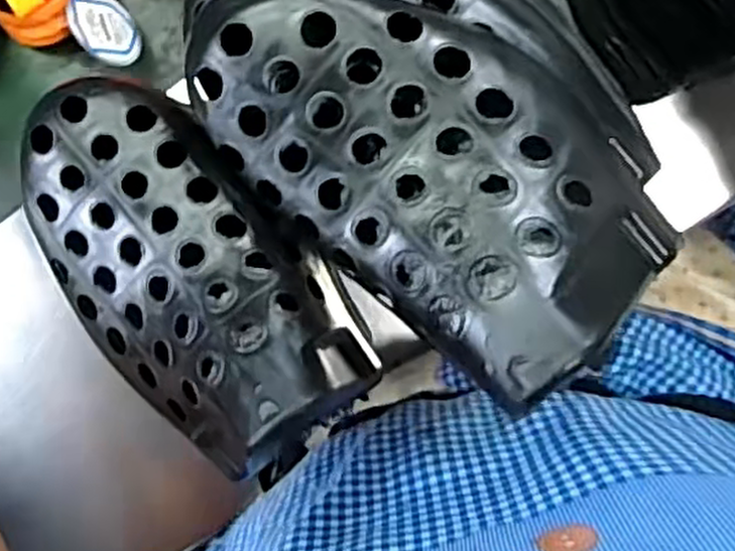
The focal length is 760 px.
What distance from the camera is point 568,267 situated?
20.5cm

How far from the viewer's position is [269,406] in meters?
0.206

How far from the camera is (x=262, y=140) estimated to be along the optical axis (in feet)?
0.726

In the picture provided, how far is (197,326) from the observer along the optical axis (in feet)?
0.740

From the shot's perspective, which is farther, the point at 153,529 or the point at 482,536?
the point at 153,529

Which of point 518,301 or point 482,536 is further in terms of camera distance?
point 482,536

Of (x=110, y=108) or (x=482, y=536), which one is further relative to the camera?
(x=482, y=536)

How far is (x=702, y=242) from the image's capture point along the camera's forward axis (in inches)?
19.97

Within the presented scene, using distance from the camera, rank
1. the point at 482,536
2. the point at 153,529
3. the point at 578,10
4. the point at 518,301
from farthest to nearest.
the point at 153,529, the point at 578,10, the point at 482,536, the point at 518,301

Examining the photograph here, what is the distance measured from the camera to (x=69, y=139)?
0.771 ft

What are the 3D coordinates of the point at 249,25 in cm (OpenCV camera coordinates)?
(-3.4, -7.1, 21.3)

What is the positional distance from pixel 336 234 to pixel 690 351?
281mm

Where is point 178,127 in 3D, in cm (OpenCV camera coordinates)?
(-6.1, -4.8, 23.7)

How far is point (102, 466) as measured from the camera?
0.471 m

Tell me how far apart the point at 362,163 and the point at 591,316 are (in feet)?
0.229

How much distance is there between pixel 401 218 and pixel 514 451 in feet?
0.486

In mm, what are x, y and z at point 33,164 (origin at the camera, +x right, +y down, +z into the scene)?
(-113, -38, 240)

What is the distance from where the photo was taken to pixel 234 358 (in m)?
0.216

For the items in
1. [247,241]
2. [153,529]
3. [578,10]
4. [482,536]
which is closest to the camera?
[247,241]

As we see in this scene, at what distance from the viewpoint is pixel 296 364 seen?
21.9 cm

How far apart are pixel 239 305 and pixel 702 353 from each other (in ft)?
0.982

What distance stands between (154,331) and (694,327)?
0.316 metres

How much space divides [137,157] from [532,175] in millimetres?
117
